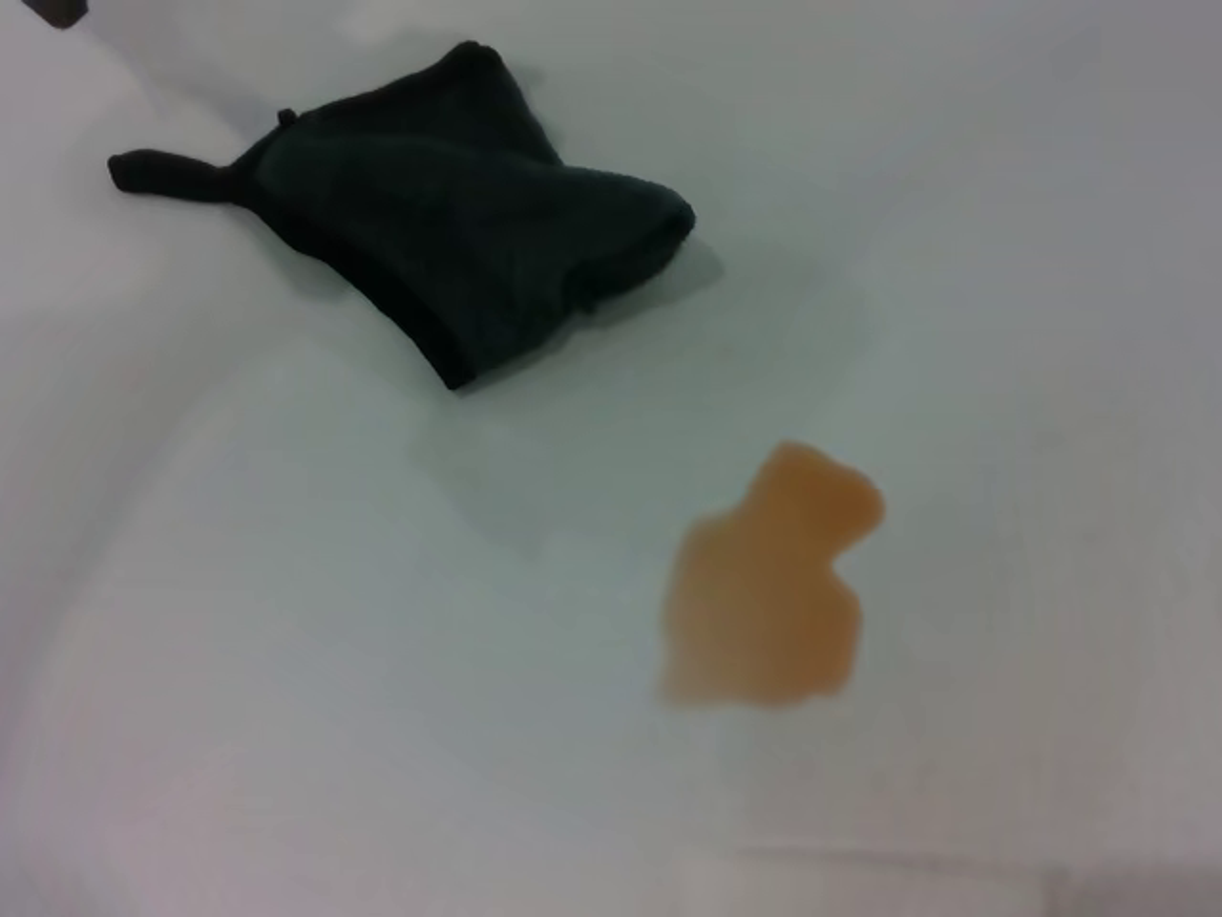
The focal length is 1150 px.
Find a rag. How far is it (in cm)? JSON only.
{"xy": [449, 214], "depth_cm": 32.1}
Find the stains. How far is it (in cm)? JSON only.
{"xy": [768, 583], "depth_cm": 28.7}
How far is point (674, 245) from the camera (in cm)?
30.8
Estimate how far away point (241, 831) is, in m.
0.272
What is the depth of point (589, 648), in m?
0.284
